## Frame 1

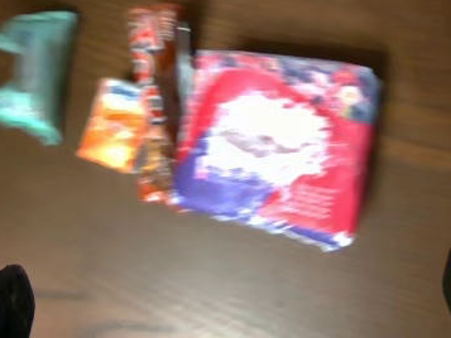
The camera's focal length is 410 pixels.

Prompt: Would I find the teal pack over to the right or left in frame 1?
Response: left

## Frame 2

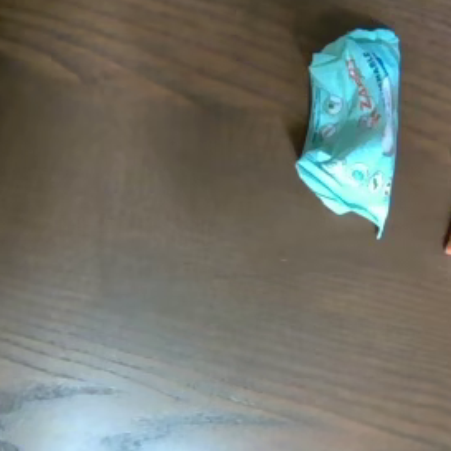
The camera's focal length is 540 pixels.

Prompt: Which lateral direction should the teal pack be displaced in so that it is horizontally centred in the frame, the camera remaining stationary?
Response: left

